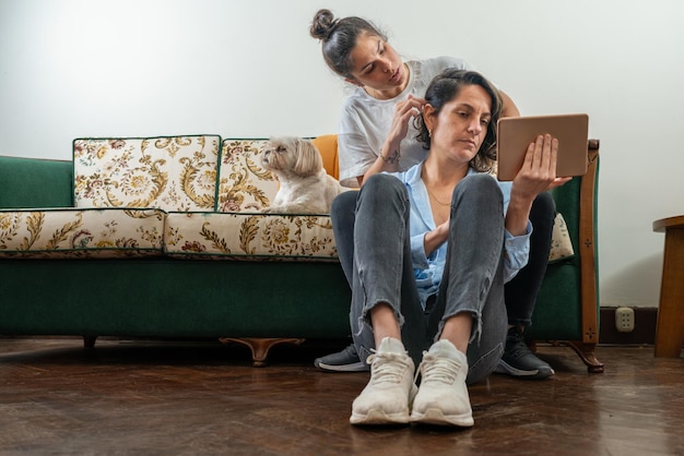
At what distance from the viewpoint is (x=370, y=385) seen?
1070 millimetres

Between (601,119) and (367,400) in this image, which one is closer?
(367,400)

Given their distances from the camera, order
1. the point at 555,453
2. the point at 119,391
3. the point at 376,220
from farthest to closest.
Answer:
the point at 119,391 > the point at 376,220 > the point at 555,453

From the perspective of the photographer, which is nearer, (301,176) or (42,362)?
(42,362)

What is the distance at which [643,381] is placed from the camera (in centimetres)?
163

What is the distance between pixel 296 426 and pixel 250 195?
67.2 inches

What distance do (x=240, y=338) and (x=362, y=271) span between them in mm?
855

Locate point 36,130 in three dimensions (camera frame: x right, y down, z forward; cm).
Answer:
(-142, -45, 315)

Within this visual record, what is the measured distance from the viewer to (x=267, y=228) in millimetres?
1884

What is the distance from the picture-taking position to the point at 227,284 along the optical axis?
6.30ft

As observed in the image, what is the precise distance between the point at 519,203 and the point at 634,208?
1.63 meters

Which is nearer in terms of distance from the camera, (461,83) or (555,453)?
(555,453)

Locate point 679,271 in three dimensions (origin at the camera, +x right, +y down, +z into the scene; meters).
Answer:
(1.14, 0.15, 2.29)

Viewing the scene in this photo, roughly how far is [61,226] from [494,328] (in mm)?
1280

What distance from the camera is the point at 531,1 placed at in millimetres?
2783

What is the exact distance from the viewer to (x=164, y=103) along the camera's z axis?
3064mm

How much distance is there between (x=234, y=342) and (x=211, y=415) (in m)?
0.78

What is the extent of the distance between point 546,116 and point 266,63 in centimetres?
194

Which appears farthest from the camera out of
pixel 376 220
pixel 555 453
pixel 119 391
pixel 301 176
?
pixel 301 176

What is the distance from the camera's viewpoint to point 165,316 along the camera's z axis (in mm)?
1938

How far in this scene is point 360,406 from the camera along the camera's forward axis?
3.40ft

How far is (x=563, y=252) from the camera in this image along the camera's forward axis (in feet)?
5.91

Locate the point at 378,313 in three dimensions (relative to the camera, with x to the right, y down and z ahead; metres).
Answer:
(0.06, 0.14, 1.13)
